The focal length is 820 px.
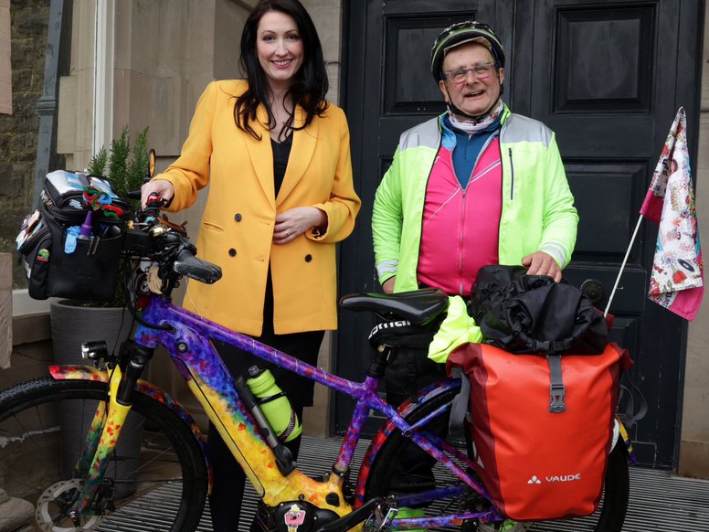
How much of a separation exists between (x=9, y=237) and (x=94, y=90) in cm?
102

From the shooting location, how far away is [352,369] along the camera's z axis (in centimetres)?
488

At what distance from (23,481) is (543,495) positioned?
2220 millimetres

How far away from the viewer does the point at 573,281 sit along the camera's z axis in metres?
4.50

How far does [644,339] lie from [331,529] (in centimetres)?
256

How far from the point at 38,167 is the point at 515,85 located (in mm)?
2580

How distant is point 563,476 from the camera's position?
231cm

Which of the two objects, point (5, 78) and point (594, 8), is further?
point (594, 8)

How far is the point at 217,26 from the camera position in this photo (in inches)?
183

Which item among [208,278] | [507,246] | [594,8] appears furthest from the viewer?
[594,8]

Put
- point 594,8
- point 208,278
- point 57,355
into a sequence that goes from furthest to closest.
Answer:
point 594,8, point 57,355, point 208,278

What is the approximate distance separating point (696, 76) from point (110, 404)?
137 inches

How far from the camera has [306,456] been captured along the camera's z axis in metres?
4.40

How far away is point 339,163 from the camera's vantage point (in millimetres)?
2915

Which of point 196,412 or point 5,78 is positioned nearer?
point 5,78

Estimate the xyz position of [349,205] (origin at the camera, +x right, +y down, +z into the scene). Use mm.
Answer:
(-19, -216, 2919)

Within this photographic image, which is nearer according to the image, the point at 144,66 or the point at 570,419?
the point at 570,419

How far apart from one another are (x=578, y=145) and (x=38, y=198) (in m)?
2.82

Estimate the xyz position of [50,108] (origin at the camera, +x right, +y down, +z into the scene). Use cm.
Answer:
(-154, -80, 407)

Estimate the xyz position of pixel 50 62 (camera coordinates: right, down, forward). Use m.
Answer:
(-1.54, -1.03, 4.07)

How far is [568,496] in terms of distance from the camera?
233 centimetres

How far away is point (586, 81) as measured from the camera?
4494 millimetres

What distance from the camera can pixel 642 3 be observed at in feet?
14.5
